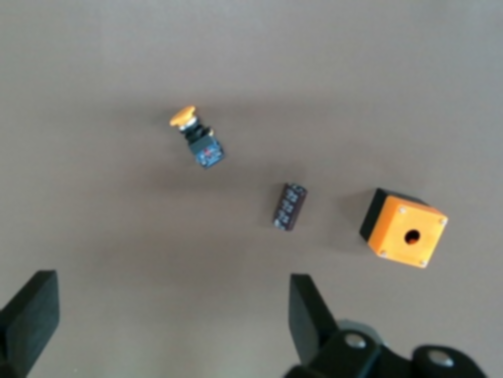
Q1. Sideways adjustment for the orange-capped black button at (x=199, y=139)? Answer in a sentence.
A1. I need to move sideways to line up with the orange-capped black button at (x=199, y=139), and the move is 9 mm to the right.

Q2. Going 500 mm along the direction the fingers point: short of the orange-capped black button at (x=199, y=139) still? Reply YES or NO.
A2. NO

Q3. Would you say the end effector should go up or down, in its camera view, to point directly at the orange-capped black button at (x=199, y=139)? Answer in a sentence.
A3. In the camera picture, the jaws need to travel toward the orange-capped black button at (x=199, y=139) by going up.

